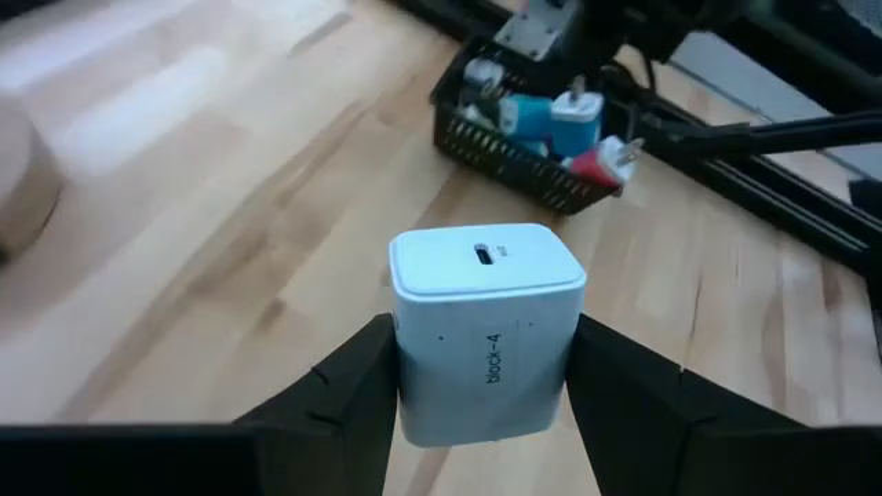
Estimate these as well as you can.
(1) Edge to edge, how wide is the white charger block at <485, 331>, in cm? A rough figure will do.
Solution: 4 cm
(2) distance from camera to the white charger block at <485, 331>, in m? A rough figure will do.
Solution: 0.08 m
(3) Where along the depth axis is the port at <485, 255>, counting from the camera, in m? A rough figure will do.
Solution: 0.09 m
